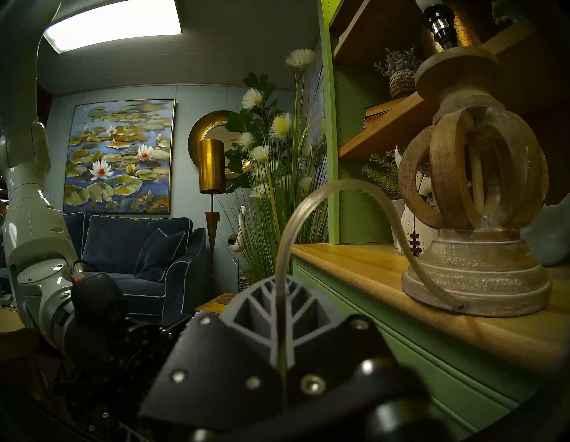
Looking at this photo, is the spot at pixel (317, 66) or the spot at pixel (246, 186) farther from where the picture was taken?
The spot at pixel (246, 186).

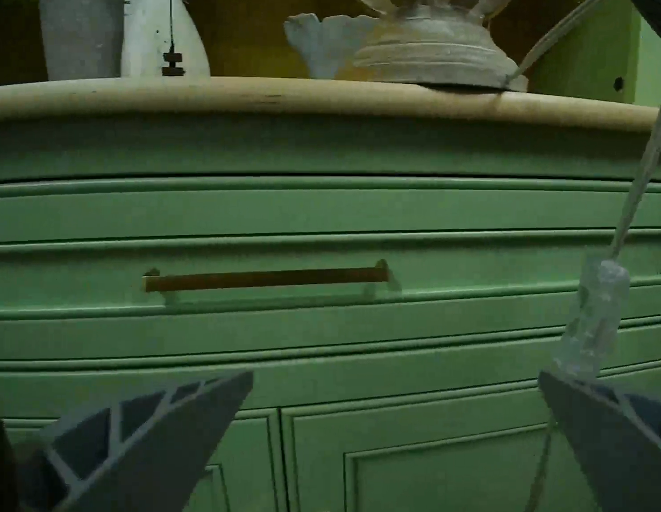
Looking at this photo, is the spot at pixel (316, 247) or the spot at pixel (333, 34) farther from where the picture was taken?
The spot at pixel (333, 34).

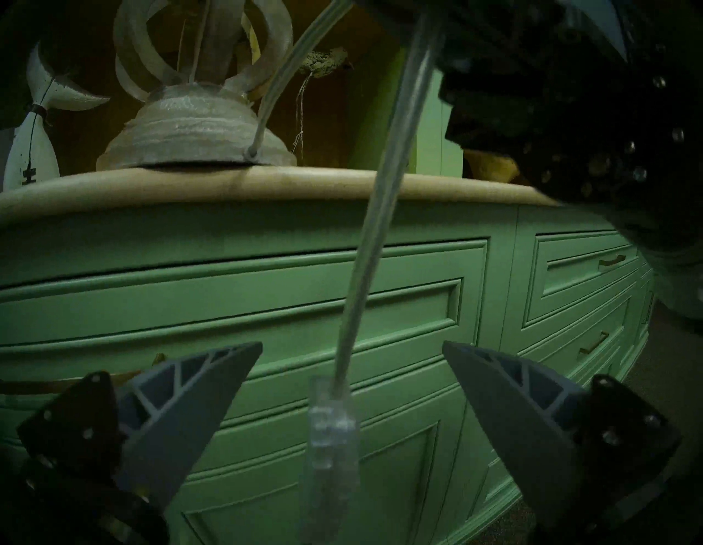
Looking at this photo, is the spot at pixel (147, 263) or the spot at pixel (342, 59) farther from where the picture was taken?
The spot at pixel (342, 59).

